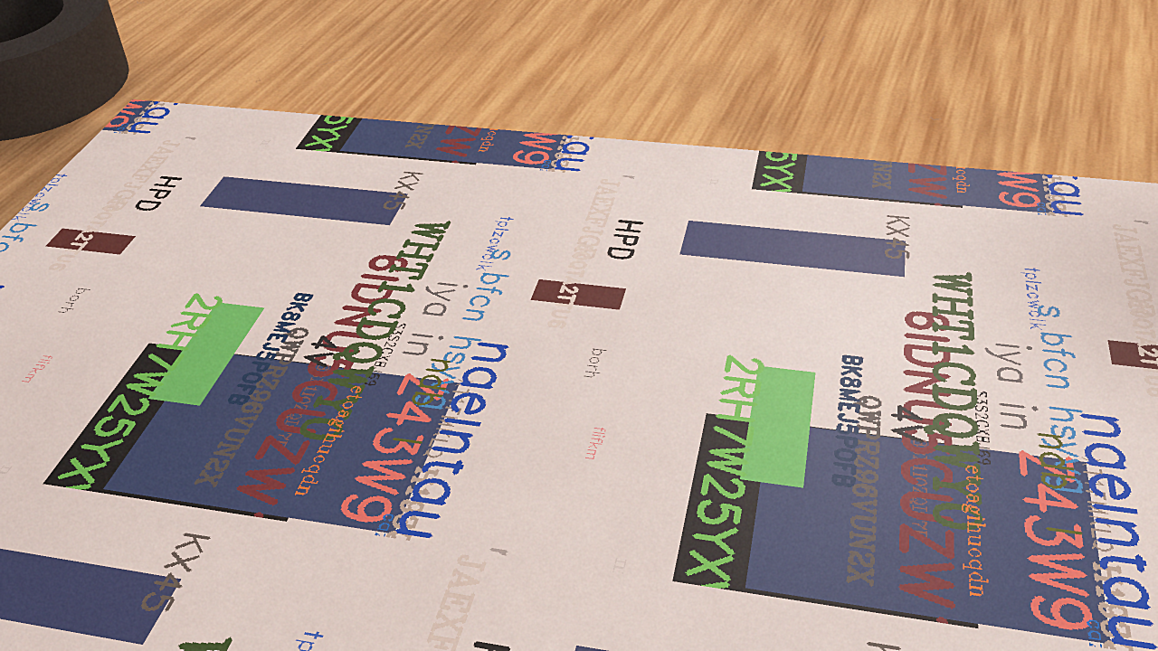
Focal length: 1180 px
From this vantage point, how far off is the surface at (339, 496)?
[A] 0.018 meters
[B] 0.038 meters
[C] 0.080 meters
[D] 0.171 meters
D
What is the distance between the camera and the surface at (348, 100)?
[A] 0.550 meters
[B] 0.279 meters
B
Which lies at the greater depth: the surface at (705, 225) or the surface at (579, 440)?
[A] the surface at (579, 440)
[B] the surface at (705, 225)
B
